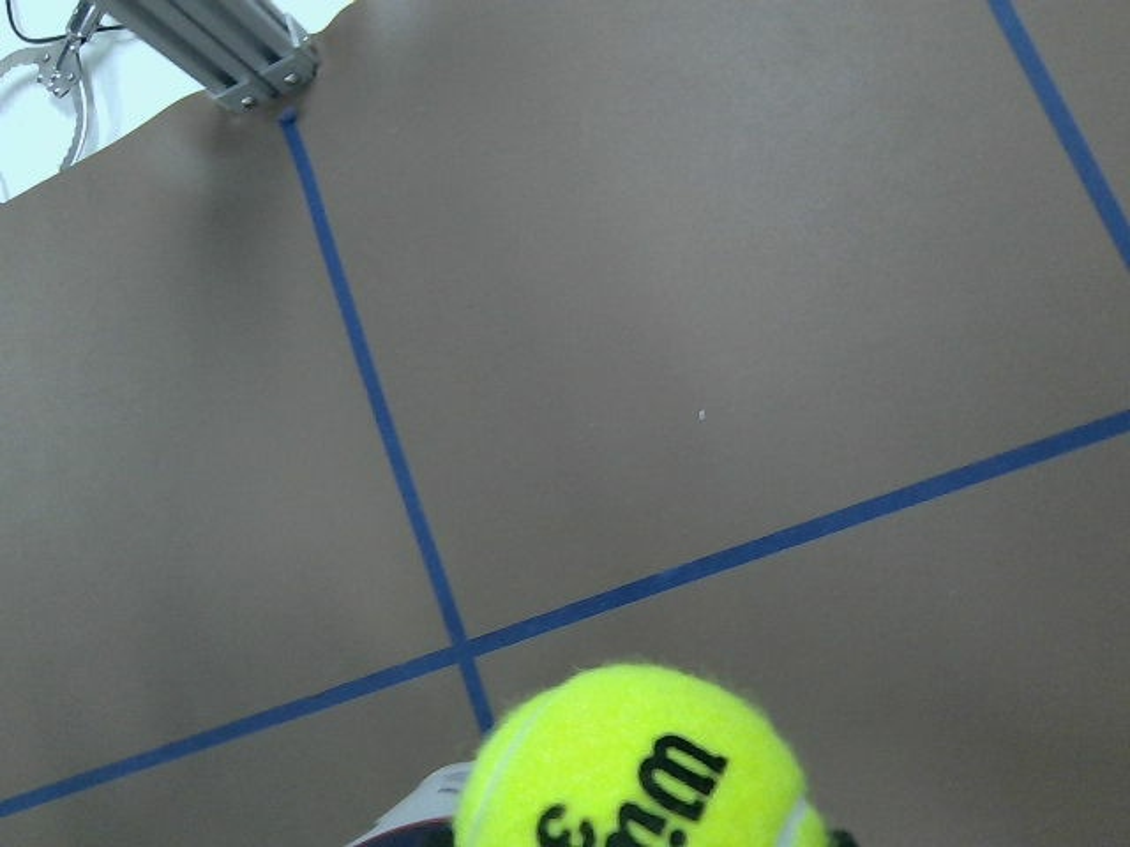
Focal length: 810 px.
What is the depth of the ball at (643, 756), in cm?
13.1
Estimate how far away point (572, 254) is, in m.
0.468
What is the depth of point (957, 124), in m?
0.422
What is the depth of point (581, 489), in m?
0.450
